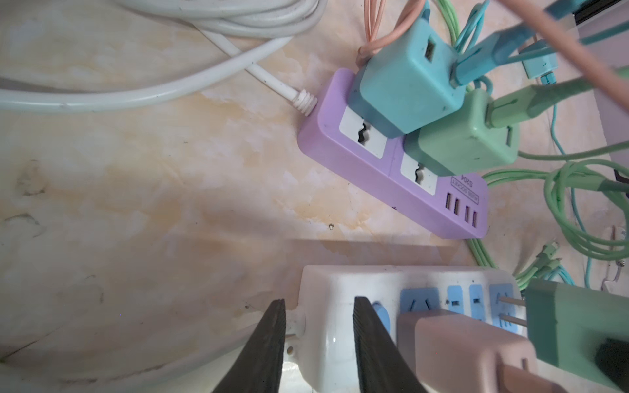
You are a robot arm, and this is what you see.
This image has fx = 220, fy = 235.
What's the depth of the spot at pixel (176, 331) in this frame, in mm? 104
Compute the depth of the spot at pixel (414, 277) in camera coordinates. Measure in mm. 136
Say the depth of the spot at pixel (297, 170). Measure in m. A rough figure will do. 0.14
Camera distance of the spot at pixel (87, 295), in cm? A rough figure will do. 9
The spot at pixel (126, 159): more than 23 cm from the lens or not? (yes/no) No.
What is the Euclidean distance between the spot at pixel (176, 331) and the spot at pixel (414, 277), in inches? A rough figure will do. 5
